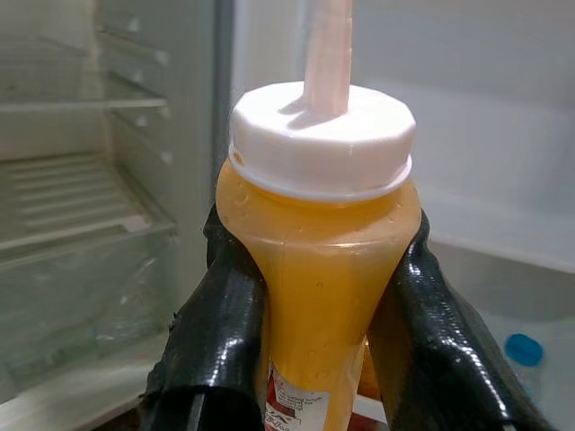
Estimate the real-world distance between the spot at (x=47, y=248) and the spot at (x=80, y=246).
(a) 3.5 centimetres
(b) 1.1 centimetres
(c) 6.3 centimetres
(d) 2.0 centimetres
(a)
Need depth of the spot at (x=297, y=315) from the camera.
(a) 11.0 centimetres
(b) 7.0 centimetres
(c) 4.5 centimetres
(b)
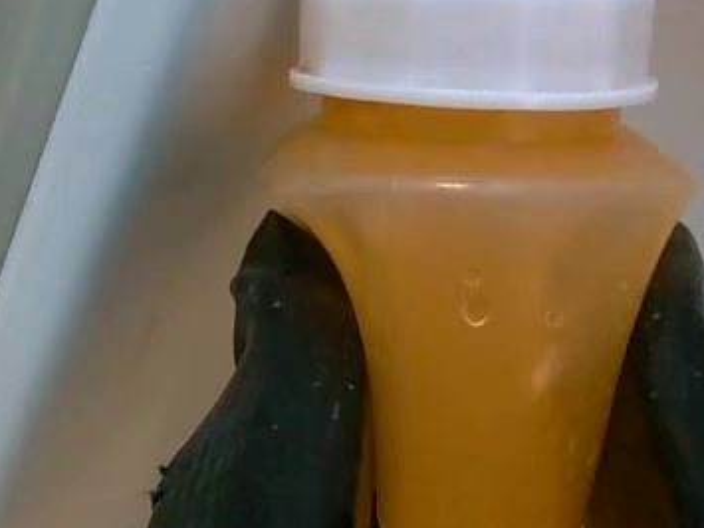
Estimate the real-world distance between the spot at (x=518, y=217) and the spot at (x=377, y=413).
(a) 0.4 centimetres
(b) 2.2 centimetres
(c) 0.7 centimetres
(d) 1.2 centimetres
(b)
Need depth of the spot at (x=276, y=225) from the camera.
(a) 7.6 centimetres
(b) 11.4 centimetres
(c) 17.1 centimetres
(a)
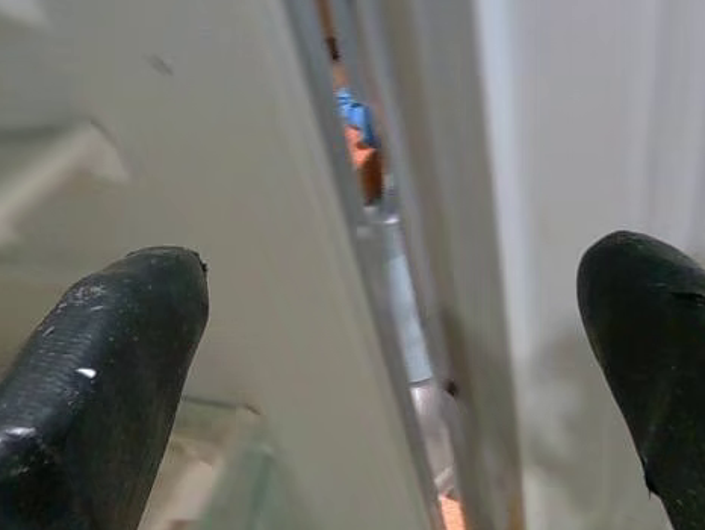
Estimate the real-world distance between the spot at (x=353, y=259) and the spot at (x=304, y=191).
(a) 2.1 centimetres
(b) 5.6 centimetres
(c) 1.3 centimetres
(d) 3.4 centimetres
(d)
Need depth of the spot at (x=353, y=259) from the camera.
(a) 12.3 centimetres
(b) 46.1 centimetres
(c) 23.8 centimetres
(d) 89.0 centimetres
(c)
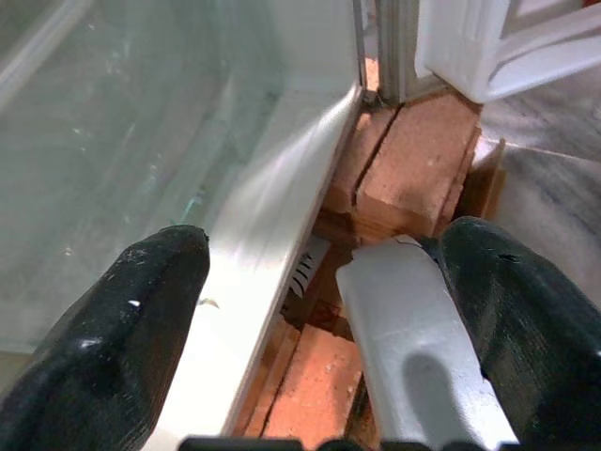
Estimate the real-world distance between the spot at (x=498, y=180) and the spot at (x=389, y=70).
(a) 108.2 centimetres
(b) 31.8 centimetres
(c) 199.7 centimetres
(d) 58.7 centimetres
(b)
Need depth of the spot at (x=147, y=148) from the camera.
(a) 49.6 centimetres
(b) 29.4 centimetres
(b)
